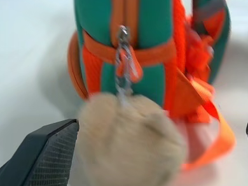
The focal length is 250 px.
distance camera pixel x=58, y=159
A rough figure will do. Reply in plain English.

Maybe 8 centimeters.

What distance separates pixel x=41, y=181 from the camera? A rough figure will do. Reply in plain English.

The depth is 7 centimeters.

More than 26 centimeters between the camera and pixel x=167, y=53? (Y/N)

N

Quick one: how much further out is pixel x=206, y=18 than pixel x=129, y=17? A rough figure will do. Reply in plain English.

9 centimeters more distance.

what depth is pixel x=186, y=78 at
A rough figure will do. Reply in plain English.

Around 20 centimeters.

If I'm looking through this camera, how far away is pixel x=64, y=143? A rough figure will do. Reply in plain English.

Pixel x=64, y=143 sits about 9 centimeters away.

